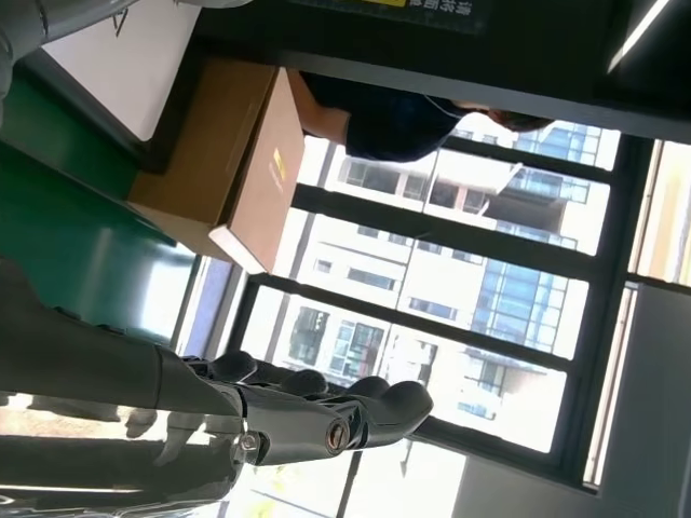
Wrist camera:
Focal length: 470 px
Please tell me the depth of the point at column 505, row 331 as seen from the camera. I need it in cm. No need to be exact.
232 cm.

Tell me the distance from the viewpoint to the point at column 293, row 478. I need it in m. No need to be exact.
2.35 m.

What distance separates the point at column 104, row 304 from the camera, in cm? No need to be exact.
58 cm.

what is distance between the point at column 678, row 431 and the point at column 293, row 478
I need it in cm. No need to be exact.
172 cm.

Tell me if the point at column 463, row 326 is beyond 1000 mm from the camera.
Yep.

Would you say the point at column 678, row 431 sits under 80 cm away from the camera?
Nope.

